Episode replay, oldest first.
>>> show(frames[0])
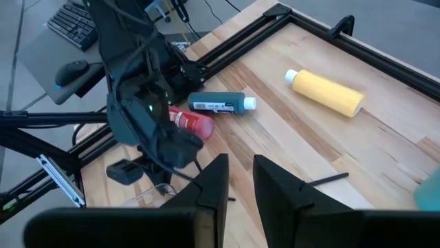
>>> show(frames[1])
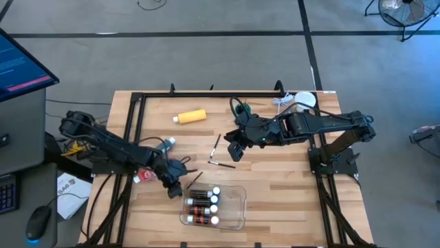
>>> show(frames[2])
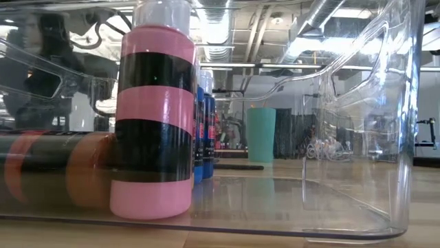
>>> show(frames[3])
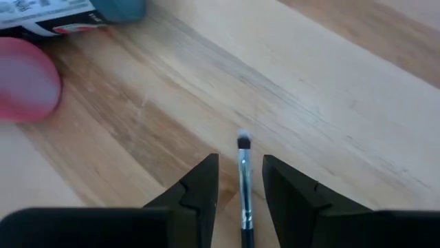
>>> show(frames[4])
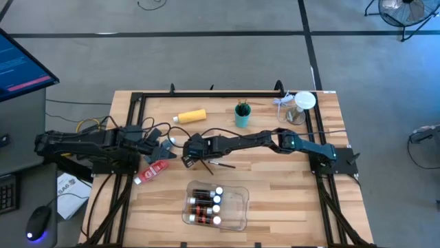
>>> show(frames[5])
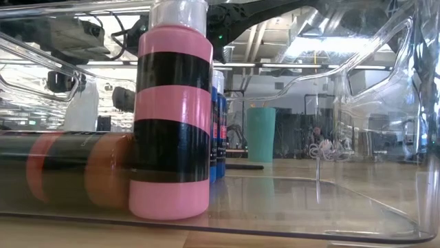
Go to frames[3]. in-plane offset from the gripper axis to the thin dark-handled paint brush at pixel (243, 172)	0.003 m to the right, 0.013 m down
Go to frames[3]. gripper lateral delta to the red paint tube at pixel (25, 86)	0.126 m to the left
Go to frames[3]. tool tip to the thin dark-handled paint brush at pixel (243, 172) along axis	0.012 m
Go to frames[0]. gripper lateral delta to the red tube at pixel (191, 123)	0.077 m to the left
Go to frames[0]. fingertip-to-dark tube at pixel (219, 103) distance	0.412 m
